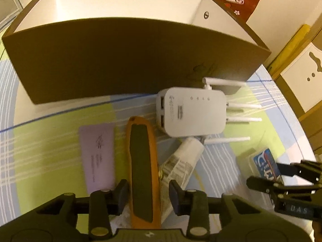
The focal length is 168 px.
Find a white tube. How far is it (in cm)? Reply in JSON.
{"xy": [180, 161], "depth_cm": 18.0}
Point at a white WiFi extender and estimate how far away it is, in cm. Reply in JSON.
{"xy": [190, 111], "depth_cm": 18.8}
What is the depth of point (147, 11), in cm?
30.5
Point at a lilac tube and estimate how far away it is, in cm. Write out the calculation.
Pixel: (99, 154)
Endpoints: (81, 159), (114, 157)
Size in pixels = √((114 - 81)² + (159 - 157)²) = 33 px
Actual size ≈ 3.8 cm
Depth = focal length · actual size / size in pixels = 168 · 3.8 / 33 = 19.3 cm
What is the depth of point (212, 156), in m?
0.22
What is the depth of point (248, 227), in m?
0.06
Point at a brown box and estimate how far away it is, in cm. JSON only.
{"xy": [131, 62], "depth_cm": 17.2}
